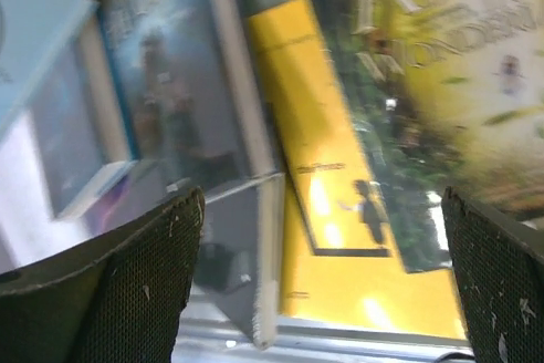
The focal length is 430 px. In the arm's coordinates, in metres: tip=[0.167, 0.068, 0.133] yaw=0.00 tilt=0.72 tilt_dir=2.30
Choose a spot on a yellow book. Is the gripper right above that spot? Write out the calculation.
Yellow book: pixel (318, 144)
Going straight down, the gripper lands at: (405, 126)
Gap right in the image ≈ -0.058 m
Gap up in the image ≈ -0.025 m
Image right, in the arm's axes = (cos(yaw), sin(yaw)) = (cos(0.00), sin(0.00)) = (1.000, 0.000)
Image up, in the arm's axes = (-sin(yaw), cos(yaw)) = (0.000, 1.000)
Move = gap right · image right + gap up · image up = -0.058 · (1.000, 0.000) + (-0.025) · (0.000, 1.000) = (-0.058, -0.025) m
New position = tip + move = (0.167, 0.068) + (-0.058, -0.025) = (0.109, 0.043) m
Distance to move = √((-0.058)² + (-0.025)²) = 0.063 m
Lined up (within 0.02 m)? 0.063 ≥ 0.02, so no
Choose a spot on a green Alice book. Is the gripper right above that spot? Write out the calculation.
Green Alice book: pixel (505, 44)
Going straight down, the gripper lands at: (405, 126)
Gap right in the image ≈ 0.041 m
Gap up in the image ≈ 0.042 m
Image right, in the arm's axes = (cos(yaw), sin(yaw)) = (cos(0.00), sin(0.00)) = (1.000, 0.000)
Image up, in the arm's axes = (-sin(yaw), cos(yaw)) = (0.000, 1.000)
Move = gap right · image right + gap up · image up = 0.041 · (1.000, 0.000) + 0.042 · (0.000, 1.000) = (0.041, 0.042) m
New position = tip + move = (0.167, 0.068) + (0.041, 0.042) = (0.208, 0.110) m
Distance to move = √(0.041² + 0.042²) = 0.059 m
Lined up (within 0.02 m)? 0.059 ≥ 0.02, so no
